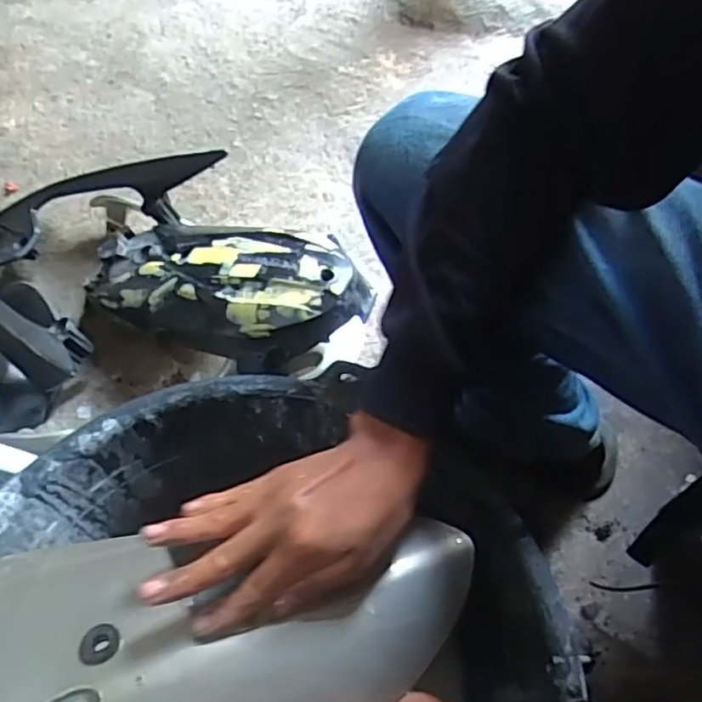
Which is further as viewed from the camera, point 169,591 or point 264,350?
point 264,350

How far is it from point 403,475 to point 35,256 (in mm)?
725

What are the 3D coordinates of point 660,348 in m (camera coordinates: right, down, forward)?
(0.222, -0.002, 0.467)

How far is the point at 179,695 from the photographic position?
36.9cm

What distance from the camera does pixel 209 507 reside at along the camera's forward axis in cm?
41.0

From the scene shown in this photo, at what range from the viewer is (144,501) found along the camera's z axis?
0.597m

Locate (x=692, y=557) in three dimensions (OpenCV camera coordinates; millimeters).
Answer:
(336, 203, 642)

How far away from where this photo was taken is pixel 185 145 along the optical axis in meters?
1.061

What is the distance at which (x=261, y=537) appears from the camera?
1.254 feet

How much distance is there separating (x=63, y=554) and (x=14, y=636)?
0.066 m

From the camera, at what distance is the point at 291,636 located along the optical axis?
39.2 cm

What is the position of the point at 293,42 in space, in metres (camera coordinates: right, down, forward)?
(-0.105, -0.565, 1.194)

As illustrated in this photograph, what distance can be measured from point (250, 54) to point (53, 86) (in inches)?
13.40

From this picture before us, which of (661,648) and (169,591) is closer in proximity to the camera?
(169,591)

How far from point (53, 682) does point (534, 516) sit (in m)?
0.545

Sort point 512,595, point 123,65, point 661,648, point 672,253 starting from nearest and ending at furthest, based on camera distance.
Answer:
point 672,253 < point 512,595 < point 661,648 < point 123,65

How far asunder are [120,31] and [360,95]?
1.488ft

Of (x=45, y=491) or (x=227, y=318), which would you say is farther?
(x=227, y=318)

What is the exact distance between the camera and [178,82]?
114.0 centimetres

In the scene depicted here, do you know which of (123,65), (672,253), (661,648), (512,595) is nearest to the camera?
(672,253)

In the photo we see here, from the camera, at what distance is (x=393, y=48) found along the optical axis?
47.08 inches

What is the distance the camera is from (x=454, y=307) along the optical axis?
40.3 centimetres

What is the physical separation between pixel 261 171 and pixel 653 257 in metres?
0.724
